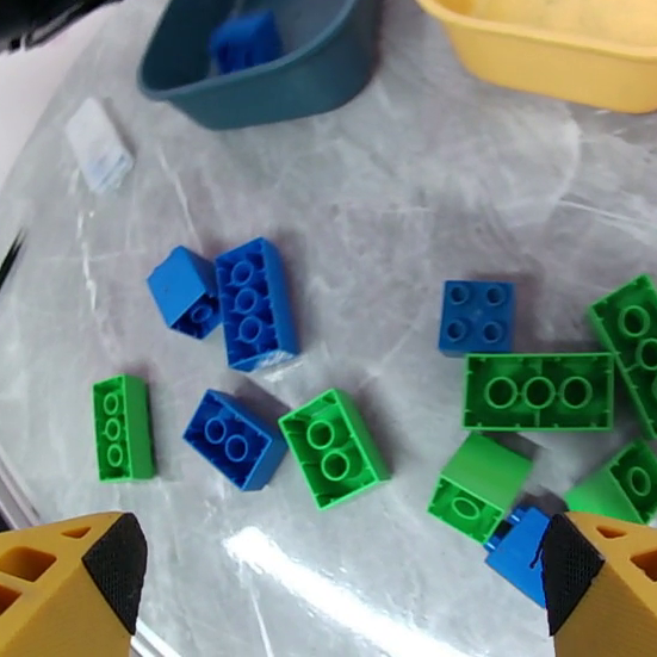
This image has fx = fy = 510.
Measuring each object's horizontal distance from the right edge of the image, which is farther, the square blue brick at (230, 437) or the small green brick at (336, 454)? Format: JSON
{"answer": "the square blue brick"}
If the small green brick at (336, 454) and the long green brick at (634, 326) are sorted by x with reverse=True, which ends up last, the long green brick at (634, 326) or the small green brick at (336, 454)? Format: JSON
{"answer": "the small green brick"}
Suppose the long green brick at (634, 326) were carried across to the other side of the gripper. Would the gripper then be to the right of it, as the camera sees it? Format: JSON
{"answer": "yes"}
